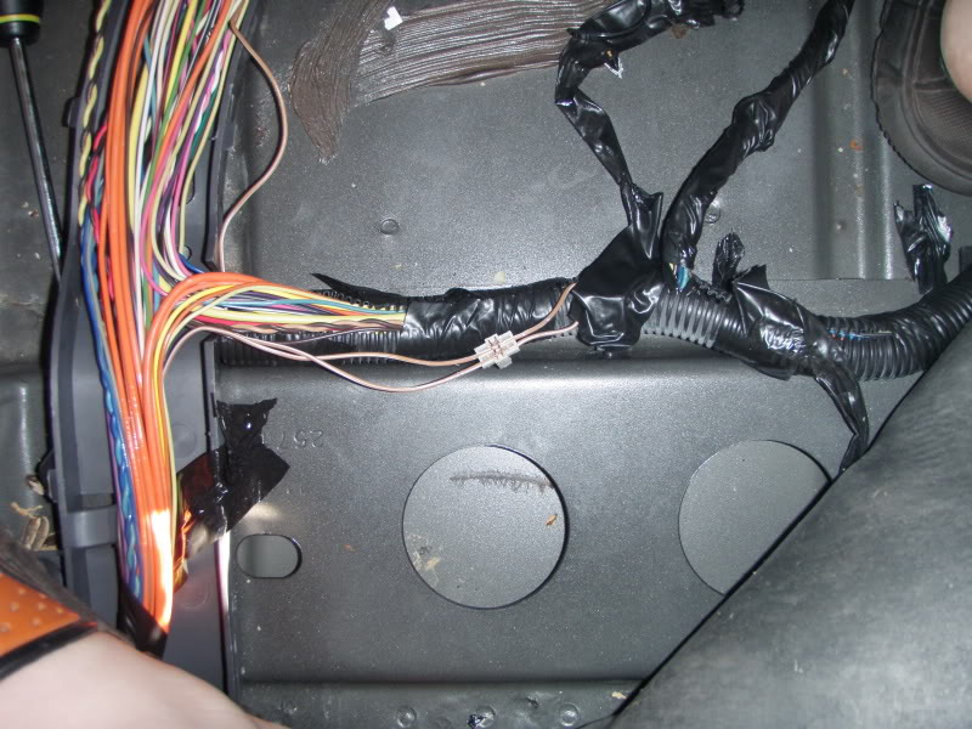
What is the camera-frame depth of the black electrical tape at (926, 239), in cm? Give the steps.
Edges: (913, 186), (942, 285)
Real size across the line of sight ≈ 3.9 cm
Size in pixels = √((942 − 913)² + (285 − 186)²) = 103 px
Focal length ≈ 1070 px
Depth = focal length × real size / size in pixels = 1070 × 3.9 / 103 = 40.5 cm
